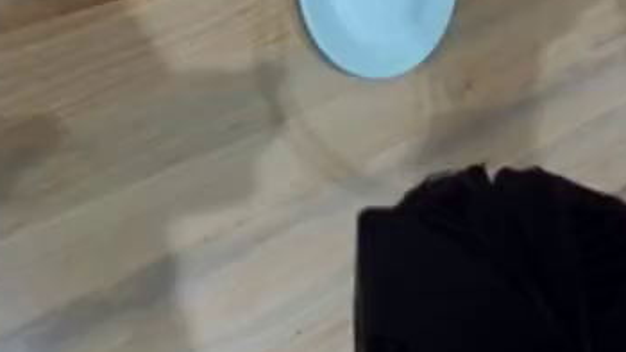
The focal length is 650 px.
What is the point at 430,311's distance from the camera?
0.137 metres

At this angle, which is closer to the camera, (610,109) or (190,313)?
(190,313)

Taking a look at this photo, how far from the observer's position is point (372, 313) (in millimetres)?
138

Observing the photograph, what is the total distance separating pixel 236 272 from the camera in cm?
38.9

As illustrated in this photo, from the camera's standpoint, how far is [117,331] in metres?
0.360

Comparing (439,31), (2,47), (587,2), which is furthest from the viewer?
(587,2)

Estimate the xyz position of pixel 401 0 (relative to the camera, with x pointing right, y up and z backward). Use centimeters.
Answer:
(5.5, 10.9, -39.8)

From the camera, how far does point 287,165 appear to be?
38.9cm

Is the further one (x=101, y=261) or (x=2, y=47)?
(x=101, y=261)

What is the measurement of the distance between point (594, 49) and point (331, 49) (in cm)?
24.8

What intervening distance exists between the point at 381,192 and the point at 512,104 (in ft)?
0.415

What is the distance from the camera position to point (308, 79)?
1.257 ft

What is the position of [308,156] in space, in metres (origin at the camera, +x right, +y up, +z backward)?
(-0.002, 0.012, -0.395)

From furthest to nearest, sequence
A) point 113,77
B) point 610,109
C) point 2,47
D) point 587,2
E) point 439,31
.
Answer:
1. point 610,109
2. point 587,2
3. point 439,31
4. point 113,77
5. point 2,47

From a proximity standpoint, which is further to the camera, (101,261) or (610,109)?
(610,109)

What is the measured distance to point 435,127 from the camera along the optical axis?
440 mm

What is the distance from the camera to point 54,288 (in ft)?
1.110

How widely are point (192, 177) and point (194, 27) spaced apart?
0.081m

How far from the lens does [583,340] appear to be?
13.0 centimetres

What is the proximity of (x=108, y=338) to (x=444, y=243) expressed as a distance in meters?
0.257

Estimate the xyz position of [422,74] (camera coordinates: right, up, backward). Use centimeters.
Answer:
(7.3, 6.7, -42.5)

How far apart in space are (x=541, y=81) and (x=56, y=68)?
33.9 centimetres

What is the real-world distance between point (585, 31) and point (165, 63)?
33.2 centimetres
